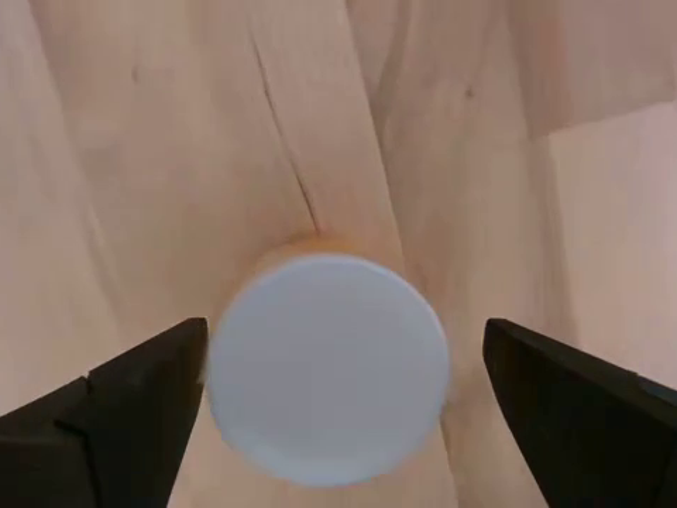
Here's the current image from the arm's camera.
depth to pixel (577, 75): 6 inches
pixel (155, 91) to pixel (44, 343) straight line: 4 inches
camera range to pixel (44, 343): 6 inches
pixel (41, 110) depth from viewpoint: 5 inches
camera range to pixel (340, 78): 5 inches
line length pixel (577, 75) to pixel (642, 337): 3 inches
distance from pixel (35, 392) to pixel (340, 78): 6 inches
